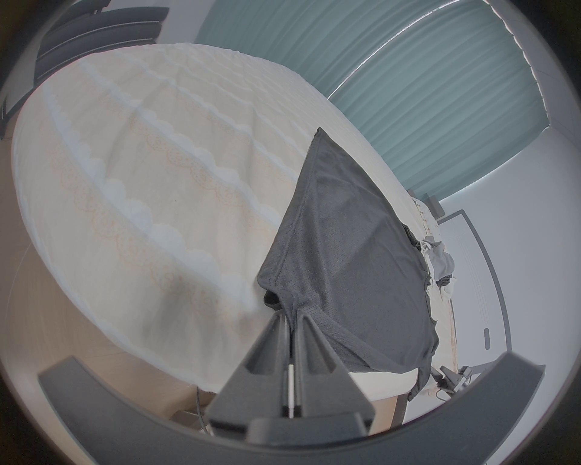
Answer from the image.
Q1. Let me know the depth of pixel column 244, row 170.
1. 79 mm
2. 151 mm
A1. 2

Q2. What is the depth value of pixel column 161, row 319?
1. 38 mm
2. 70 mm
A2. 2

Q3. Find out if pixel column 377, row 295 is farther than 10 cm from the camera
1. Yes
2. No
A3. 1

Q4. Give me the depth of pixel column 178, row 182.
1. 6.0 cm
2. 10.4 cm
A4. 2

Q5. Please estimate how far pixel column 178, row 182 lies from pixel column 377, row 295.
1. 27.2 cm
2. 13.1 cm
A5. 1

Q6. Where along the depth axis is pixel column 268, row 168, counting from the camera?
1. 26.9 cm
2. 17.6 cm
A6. 2

